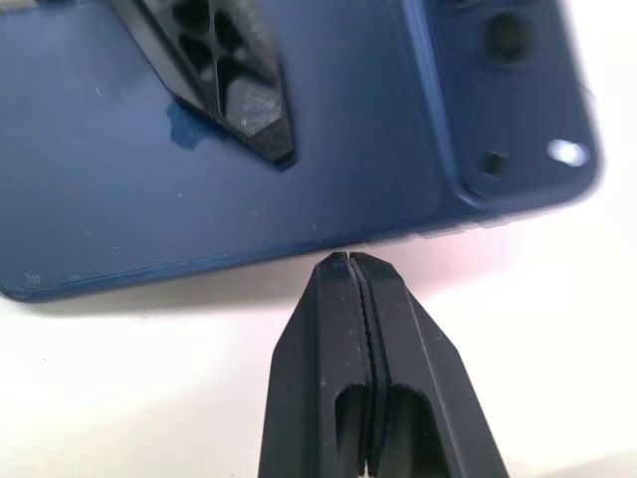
[request] Estimate the distance from the camera to the spot at [328, 87].
[reply] 3.9 inches
[request] From where this photo was taken, how far away is the spot at [180, 197]?
[reply] 3.7 inches
[request] Could you work out the distance between the spot at [324, 145] and the spot at [408, 48]?
[reply] 1.3 inches
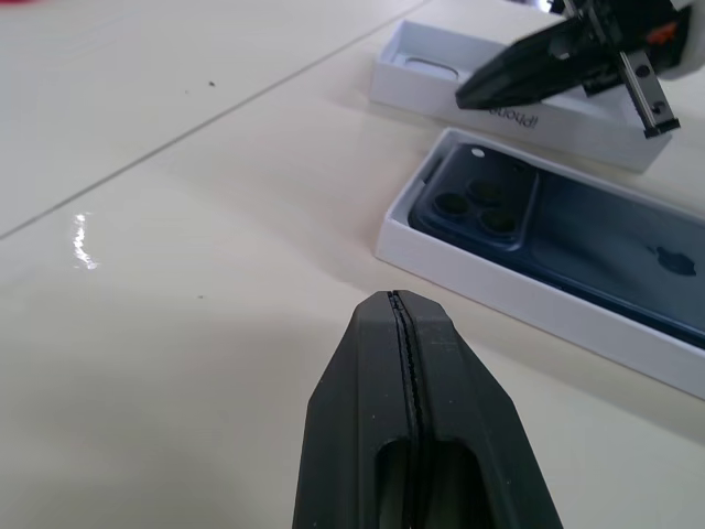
[request] Estimate the distance from the camera to the spot at [443, 397].
[reply] 2.5 inches
[request] From where this photo was taken, how far away is the spot at [678, 409]?
[reply] 6.0 inches
[request] Could you work out the distance between the spot at [539, 240] and the spot at [678, 409]?
[reply] 3.0 inches
